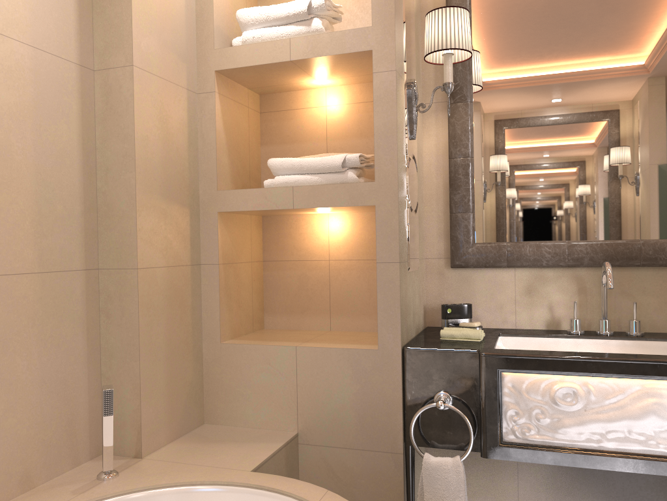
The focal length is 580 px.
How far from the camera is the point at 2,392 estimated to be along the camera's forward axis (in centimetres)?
152

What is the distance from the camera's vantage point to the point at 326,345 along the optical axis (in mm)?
2058

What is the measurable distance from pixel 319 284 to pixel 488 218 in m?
0.74

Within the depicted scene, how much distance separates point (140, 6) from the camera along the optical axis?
1855 mm

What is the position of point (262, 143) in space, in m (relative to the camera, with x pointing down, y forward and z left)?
(-0.46, 2.50, 0.31)

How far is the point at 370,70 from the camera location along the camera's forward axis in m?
2.17

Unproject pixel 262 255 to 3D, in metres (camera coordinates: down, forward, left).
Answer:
(0.02, 2.50, 0.31)

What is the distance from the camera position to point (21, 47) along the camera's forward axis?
1.60m

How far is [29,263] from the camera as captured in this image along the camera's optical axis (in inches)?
63.5

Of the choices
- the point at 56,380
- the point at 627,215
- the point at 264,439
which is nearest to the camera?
the point at 56,380

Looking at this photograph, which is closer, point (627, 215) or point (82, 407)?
point (82, 407)

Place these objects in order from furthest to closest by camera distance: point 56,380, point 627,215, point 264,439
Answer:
point 627,215, point 264,439, point 56,380

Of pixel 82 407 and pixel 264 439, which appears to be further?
pixel 264 439

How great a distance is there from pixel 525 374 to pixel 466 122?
1031mm

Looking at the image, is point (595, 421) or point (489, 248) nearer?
point (595, 421)

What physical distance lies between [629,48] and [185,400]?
81.1 inches

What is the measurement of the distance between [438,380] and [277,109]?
1.32 m

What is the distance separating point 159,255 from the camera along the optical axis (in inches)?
76.0

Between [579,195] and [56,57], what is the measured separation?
72.9 inches

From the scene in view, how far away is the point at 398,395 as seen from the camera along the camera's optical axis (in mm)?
1936

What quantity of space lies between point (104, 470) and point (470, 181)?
1639 mm

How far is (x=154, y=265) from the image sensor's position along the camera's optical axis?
6.25 feet

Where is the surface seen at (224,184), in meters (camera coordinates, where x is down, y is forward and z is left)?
(-0.25, 2.20, 0.41)
